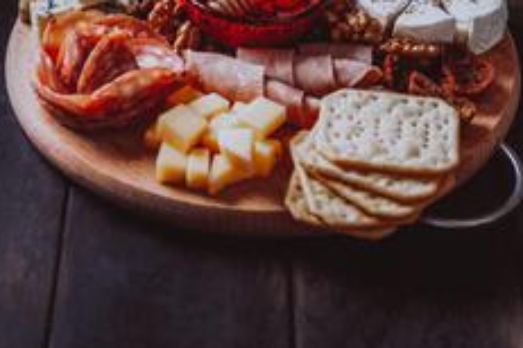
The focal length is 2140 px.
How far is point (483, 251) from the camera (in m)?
1.115
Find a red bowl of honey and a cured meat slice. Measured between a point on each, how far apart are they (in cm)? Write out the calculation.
Red bowl of honey: pixel (268, 5), depth: about 125.9 cm
Cured meat slice: pixel (112, 100), depth: about 116.9 cm
Offset across the image: about 9.9 cm
Depth offset = 125.9 - 116.9 = 9.0 cm
Distance = sqrt(offset across the image^2 + depth offset^2) = sqrt(9.9^2 + 9.0^2) = 13.4 cm
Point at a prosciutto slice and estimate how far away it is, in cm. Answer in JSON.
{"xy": [227, 75], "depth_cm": 119.4}
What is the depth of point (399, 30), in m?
1.228
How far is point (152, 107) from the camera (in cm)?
118.3
